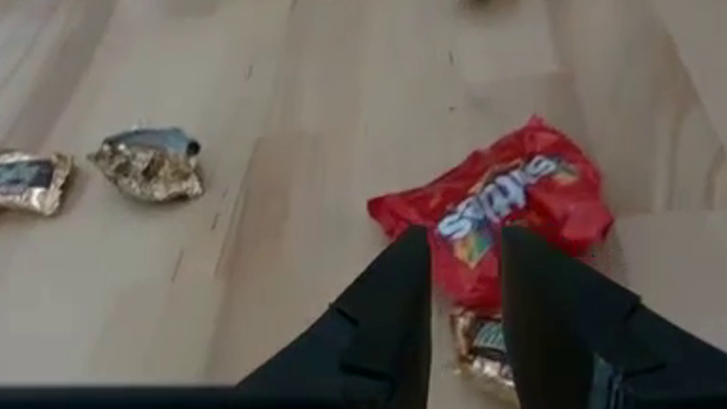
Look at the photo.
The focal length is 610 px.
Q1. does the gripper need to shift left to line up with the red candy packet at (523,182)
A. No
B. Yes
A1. A. No

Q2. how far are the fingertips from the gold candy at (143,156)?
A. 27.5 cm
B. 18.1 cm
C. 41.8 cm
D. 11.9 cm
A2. B. 18.1 cm

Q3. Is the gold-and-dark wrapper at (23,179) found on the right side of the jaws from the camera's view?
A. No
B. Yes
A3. A. No

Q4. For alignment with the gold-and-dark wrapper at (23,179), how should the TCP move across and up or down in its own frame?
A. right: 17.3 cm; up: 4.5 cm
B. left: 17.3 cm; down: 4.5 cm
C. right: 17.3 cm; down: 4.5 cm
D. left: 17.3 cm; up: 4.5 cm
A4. B. left: 17.3 cm; down: 4.5 cm

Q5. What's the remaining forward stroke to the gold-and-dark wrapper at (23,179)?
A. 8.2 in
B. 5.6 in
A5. B. 5.6 in

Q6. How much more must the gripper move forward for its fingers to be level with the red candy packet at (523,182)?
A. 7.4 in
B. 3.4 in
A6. B. 3.4 in

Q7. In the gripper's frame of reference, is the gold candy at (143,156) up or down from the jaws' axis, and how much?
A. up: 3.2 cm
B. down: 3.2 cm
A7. B. down: 3.2 cm

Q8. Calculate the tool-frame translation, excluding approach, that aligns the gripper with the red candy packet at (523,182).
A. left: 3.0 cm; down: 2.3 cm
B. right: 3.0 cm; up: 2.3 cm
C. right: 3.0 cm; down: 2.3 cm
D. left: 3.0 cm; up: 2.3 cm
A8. C. right: 3.0 cm; down: 2.3 cm

